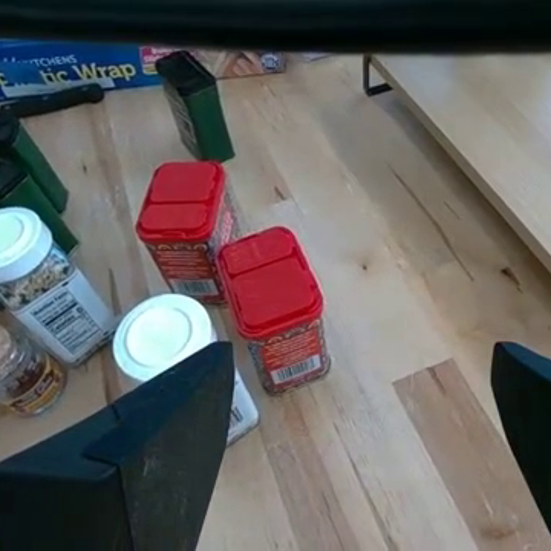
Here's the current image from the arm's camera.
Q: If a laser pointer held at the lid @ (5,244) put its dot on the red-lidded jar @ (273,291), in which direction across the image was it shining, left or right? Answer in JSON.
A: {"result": "right"}
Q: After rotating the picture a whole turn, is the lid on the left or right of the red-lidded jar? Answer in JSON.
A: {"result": "left"}
